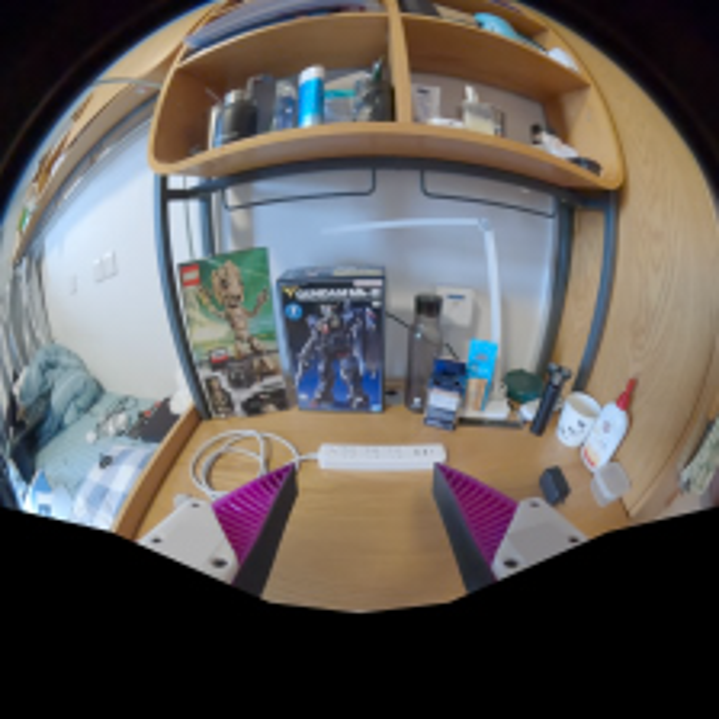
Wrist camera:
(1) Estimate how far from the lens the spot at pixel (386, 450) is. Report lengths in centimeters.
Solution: It's about 48.0 centimeters away.
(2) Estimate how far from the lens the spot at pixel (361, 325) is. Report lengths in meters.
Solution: That's 0.507 meters.
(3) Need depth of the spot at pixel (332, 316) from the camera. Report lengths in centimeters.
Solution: Roughly 50.0 centimeters from the viewpoint.
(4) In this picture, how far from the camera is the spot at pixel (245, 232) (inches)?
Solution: The spot at pixel (245, 232) sits about 23.7 inches away.
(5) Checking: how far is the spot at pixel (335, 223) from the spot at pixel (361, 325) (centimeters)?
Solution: Somewhere around 27.0 centimeters.
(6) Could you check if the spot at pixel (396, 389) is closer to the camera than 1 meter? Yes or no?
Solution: Yes
